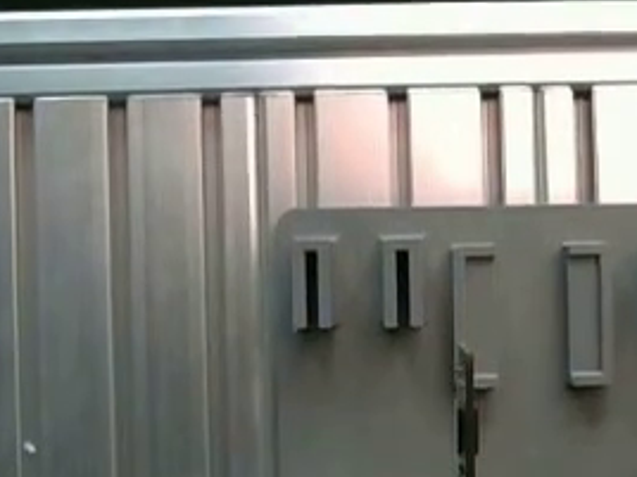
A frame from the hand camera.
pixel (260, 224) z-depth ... 40 centimeters
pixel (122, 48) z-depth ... 41 centimeters
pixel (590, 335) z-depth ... 38 centimeters
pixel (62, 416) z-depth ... 40 centimeters
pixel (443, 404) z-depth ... 39 centimeters
